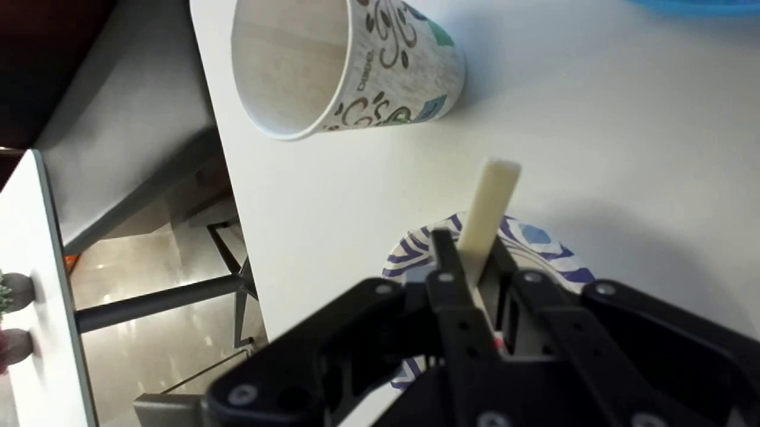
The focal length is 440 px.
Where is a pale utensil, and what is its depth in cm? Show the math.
Location: (490, 204)
Endpoints: (466, 215), (499, 227)
Span in the image = √((499 - 466)² + (227 - 215)²) = 35 px
Real span ≈ 1.2 cm
Depth = focal length · real span / span in the image = 440 · 1.2 / 35 = 15.1 cm
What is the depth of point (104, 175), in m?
1.385
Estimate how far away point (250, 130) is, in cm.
41.6
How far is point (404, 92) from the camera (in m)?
0.221
